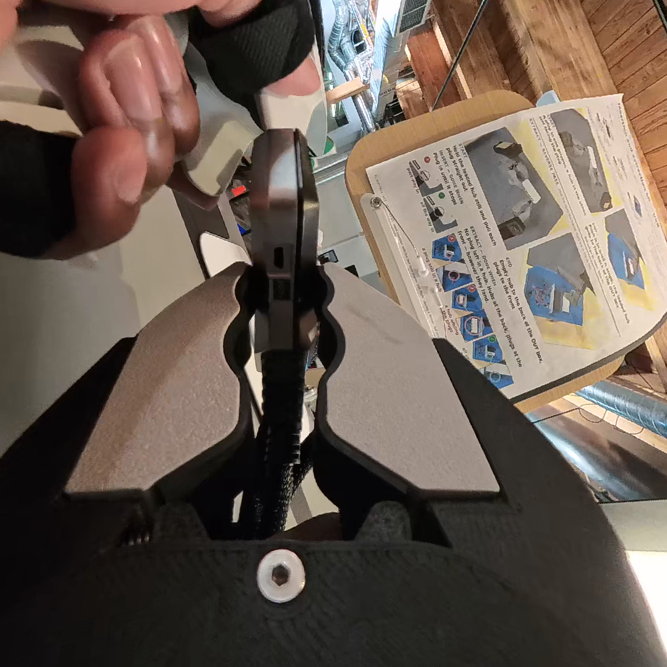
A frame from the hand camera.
the spot at pixel (0, 372) depth value - 11.4 centimeters
the spot at pixel (634, 121) camera range - 295.3 centimeters
the spot at pixel (485, 51) z distance from camera - 409.1 centimeters
